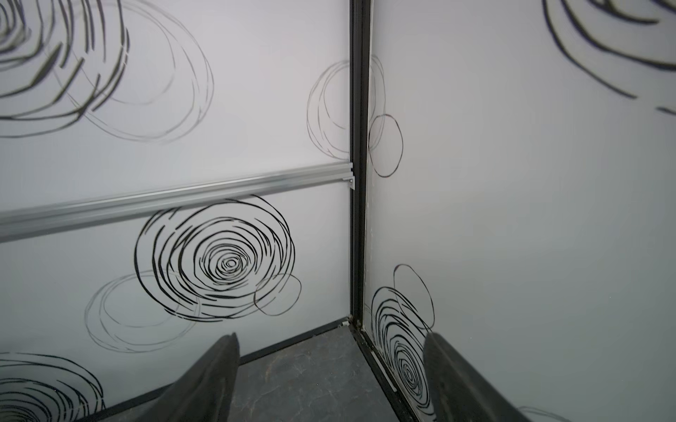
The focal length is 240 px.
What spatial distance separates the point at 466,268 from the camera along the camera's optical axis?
1.089 ft

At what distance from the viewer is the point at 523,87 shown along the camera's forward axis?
22.8 cm

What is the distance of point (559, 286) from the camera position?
22.8 cm

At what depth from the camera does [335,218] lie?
604 mm

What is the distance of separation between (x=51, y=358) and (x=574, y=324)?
840 millimetres

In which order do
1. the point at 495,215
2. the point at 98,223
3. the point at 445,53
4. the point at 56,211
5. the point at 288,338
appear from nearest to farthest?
the point at 495,215, the point at 445,53, the point at 56,211, the point at 98,223, the point at 288,338

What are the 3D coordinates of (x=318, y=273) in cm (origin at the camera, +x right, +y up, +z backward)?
(-3.4, -16.1, -64.2)

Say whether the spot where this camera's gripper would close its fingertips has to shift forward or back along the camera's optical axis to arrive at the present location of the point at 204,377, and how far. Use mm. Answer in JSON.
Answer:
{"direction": "back", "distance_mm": 24}

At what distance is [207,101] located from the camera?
0.416 meters

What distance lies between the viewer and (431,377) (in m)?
0.089

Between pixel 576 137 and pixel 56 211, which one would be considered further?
pixel 56 211

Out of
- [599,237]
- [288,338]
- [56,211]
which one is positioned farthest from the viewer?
[288,338]

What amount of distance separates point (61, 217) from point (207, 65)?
323mm

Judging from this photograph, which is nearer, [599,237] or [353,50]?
[599,237]

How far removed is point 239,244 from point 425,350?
1.662 feet

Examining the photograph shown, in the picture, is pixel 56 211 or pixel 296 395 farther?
pixel 296 395

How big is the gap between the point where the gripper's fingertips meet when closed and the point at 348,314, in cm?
67.3

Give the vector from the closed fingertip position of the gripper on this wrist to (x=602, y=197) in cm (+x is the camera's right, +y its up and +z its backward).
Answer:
(21.7, 6.0, -9.4)

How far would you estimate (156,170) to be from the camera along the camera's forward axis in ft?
1.382

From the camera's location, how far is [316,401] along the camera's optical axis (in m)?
0.502

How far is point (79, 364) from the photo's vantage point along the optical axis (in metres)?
0.488

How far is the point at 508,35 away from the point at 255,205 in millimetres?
473

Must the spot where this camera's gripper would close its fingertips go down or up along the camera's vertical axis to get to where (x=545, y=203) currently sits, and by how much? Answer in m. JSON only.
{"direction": "up", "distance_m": 0.057}

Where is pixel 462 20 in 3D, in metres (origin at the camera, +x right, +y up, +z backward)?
(0.155, 0.208, -0.277)

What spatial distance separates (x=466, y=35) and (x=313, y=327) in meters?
0.686

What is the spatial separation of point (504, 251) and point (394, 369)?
453 mm

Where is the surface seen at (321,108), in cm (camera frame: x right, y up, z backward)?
(-2.0, 19.7, -49.3)
